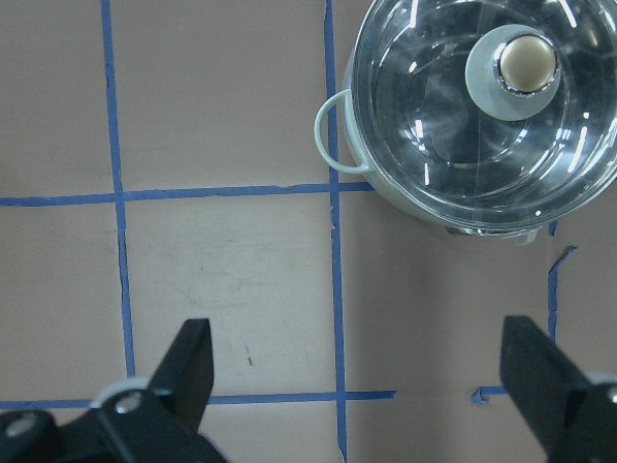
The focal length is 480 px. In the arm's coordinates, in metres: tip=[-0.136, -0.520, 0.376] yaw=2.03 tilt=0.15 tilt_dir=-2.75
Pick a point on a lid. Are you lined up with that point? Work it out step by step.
Lid: at (496, 78)
Where the gripper would land: (336, 230)
Offset right in the picture ≈ 0.110 m
Offset up in the picture ≈ 0.121 m
Picture right, in the arm's axes = (cos(yaw), sin(yaw)) = (cos(2.03), sin(2.03)) = (-0.443, 0.896)
Picture up, in the arm's axes = (-sin(yaw), cos(yaw)) = (-0.896, -0.443)
Move = offset right * picture right + offset up * picture up = 0.110 * (-0.443, 0.896) + 0.121 * (-0.896, -0.443) = (-0.157, 0.045) m
Goal = tip + move = (-0.136, -0.520) + (-0.157, 0.045) = (-0.293, -0.475) m
Distance to move = sqrt((-0.157)^2 + 0.045^2) = 0.163 m
Lined up (within 0.02 m)? 0.163 >= 0.02, so no
